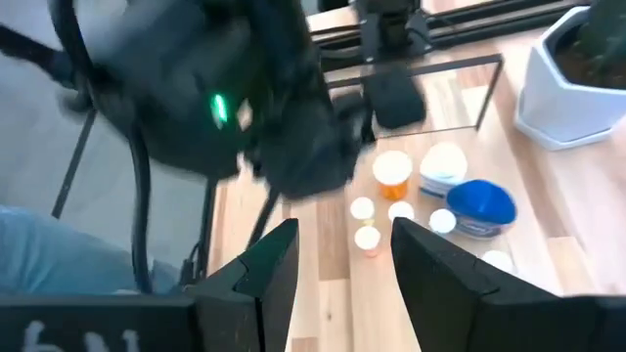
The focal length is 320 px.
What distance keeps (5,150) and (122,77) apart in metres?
2.696

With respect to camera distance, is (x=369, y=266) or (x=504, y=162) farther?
(x=504, y=162)

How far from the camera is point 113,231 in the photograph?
1.545 meters

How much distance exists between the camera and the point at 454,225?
1.152 ft

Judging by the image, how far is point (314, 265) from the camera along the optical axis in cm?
47.6

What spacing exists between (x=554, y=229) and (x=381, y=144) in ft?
0.847

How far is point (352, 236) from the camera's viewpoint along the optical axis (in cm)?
43.6

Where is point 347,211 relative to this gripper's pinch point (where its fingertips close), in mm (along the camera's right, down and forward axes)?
(35, 30, 348)

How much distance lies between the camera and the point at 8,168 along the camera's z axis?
1925mm

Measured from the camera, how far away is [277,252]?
0.078 metres

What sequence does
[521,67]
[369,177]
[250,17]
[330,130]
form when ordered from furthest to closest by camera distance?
[521,67]
[369,177]
[330,130]
[250,17]

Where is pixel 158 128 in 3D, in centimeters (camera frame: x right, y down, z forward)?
(-7.1, -2.2, 14.3)

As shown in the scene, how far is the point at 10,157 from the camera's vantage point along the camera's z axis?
1.970 m

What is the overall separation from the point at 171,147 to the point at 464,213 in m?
0.307

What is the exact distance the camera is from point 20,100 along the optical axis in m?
2.226

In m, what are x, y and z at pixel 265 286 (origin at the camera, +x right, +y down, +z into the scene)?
(-0.010, 0.022, 0.064)

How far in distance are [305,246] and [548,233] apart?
1.104 feet

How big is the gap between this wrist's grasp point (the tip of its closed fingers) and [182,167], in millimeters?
99

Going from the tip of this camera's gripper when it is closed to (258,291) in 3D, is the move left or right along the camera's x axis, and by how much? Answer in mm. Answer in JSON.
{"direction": "left", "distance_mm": 22}

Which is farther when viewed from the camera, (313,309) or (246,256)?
(313,309)

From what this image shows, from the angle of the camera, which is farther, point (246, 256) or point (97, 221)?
point (97, 221)

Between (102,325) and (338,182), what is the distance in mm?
174

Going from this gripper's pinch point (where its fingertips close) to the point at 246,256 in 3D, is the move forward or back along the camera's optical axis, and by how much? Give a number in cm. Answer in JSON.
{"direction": "back", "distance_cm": 3.4}

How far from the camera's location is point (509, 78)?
536 mm

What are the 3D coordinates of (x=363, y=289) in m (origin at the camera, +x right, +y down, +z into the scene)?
(0.060, 0.143, 0.404)

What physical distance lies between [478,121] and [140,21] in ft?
1.645

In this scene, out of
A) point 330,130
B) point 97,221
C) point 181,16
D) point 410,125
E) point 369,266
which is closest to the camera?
point 181,16
